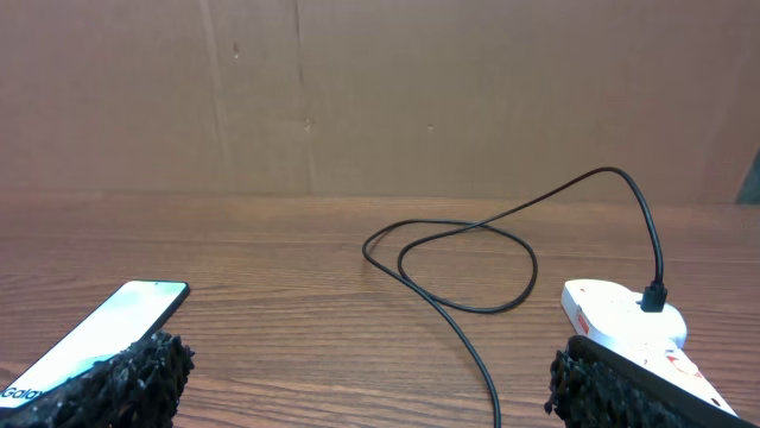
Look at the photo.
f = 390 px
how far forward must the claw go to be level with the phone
around 0.234 m
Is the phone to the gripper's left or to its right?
left
